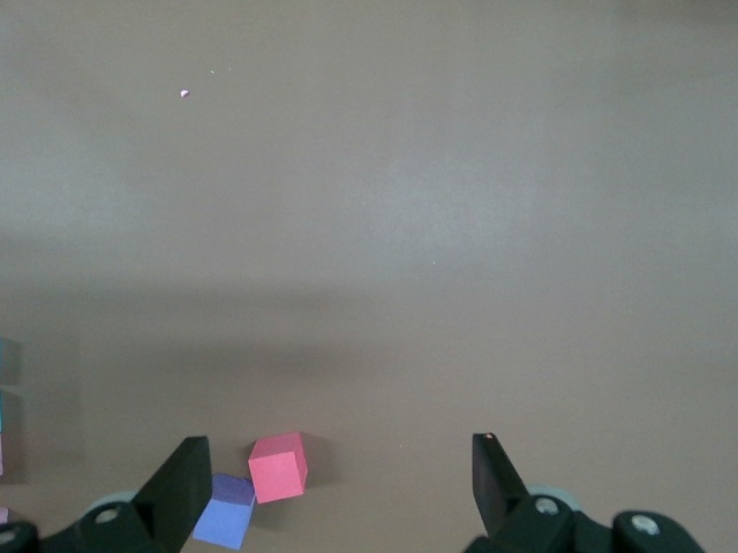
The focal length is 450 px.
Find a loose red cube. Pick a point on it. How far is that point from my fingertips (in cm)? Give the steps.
Where the fingertips would meet: at (342, 440), depth: about 16.4 cm
Loose red cube: at (279, 468), depth: about 55.5 cm
Forward = object depth - fingertip depth = 55.5 - 16.4 = 39.1 cm
Right of the fingertips: about -10.4 cm
Down from the fingertips: about 17.8 cm
Total distance = sqrt(forward^2 + right^2 + down^2) = sqrt(39.1^2 + (-10.4)^2 + 17.8^2) = 44.2 cm
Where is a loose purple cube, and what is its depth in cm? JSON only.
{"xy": [226, 509], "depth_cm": 56.1}
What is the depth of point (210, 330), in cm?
60.1
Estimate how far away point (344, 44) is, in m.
0.571
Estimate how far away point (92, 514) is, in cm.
10.1
